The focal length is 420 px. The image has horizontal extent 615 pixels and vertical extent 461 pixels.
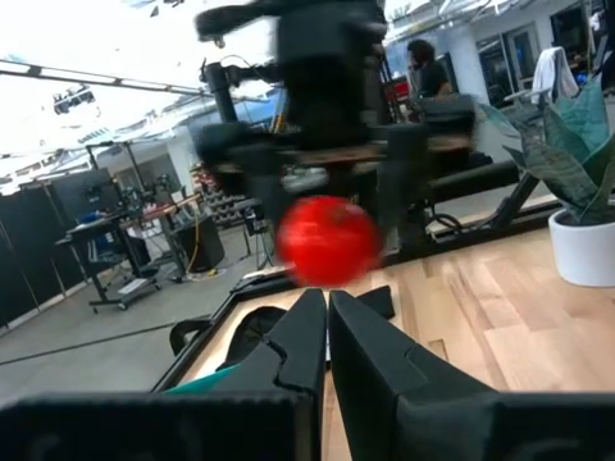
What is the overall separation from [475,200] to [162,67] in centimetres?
487.7

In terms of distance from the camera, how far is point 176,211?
4.726m

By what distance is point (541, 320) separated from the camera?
481 mm

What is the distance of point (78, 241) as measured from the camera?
425.7 centimetres

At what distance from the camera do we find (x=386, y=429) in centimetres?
6.1

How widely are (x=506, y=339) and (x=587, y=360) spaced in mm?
80

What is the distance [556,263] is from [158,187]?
495.7 centimetres

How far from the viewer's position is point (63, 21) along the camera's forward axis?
12.929 ft

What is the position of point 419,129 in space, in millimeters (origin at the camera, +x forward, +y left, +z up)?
(244, -65, 58)

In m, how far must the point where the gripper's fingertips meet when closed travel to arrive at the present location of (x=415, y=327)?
0.474

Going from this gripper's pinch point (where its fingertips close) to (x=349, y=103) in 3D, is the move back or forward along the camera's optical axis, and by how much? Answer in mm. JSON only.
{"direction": "forward", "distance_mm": 151}

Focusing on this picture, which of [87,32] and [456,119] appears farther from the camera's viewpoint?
[87,32]

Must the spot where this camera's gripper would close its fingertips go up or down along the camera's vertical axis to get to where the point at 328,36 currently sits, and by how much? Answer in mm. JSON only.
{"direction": "up", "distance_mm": 127}

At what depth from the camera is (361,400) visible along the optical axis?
0.240ft

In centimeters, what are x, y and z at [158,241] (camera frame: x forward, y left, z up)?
(478.5, 175.7, -12.7)

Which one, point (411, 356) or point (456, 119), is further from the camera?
point (456, 119)

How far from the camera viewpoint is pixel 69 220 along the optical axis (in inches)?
182.95

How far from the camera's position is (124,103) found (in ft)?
16.499

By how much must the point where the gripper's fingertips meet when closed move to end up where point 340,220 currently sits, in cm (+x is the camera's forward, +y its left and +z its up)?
(10.6, -1.2, 2.5)

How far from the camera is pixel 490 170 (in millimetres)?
996

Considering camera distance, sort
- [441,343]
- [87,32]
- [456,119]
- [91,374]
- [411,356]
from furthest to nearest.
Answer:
[87,32]
[91,374]
[441,343]
[456,119]
[411,356]

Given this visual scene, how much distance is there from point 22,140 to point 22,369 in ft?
9.703

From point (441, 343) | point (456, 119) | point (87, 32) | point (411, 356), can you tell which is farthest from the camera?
point (87, 32)

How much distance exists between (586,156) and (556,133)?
42mm

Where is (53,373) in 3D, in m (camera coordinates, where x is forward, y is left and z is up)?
(2.997, 1.916, -1.075)

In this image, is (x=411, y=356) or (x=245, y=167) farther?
(x=245, y=167)

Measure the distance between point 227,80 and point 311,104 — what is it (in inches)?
39.99
